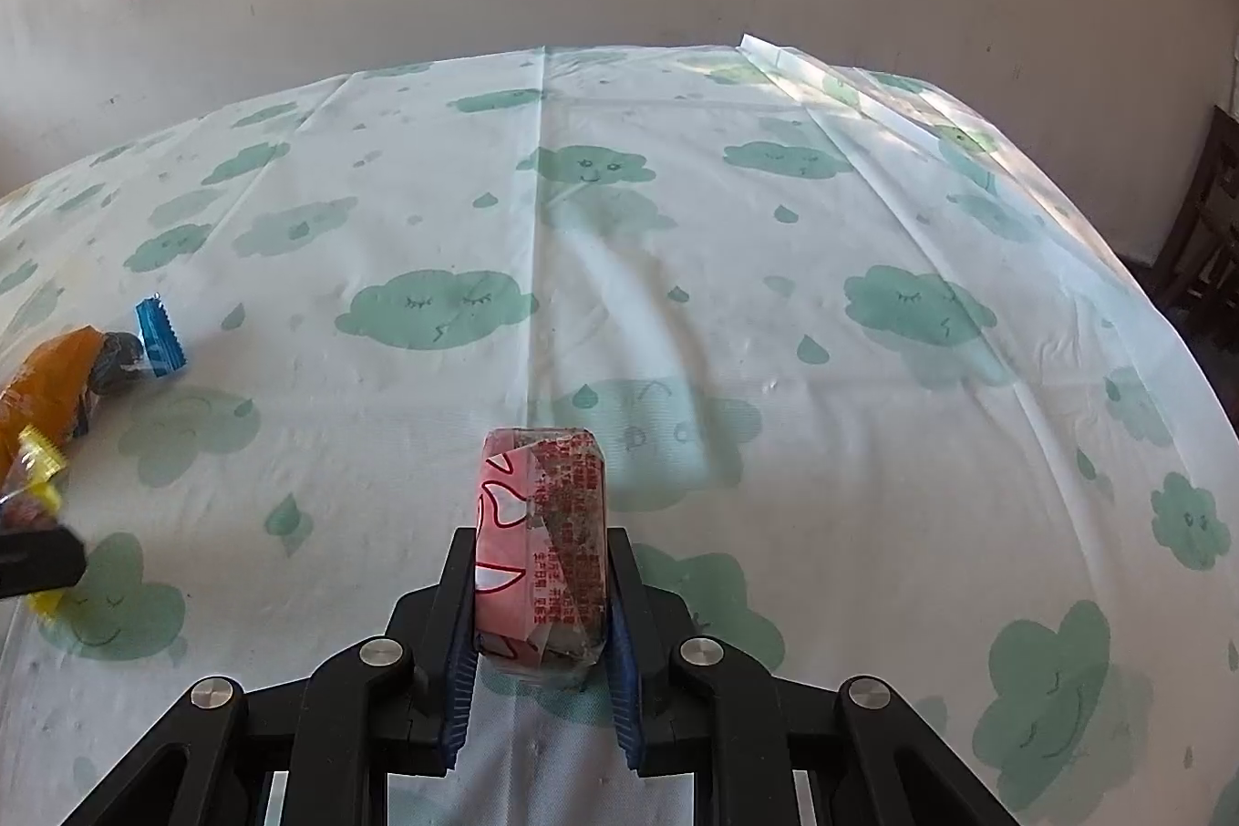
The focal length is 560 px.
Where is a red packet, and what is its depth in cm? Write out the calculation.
Pixel: (542, 480)
Endpoints: (476, 552), (606, 555)
Size in pixels = √((606 − 476)² + (555 − 552)²) = 130 px
Actual size ≈ 2.3 cm
Distance = focal length × actual size / size in pixels = 560 × 2.3 / 130 = 9.9 cm
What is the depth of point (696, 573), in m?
0.121
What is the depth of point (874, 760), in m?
0.050
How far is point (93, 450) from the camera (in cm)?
16.4
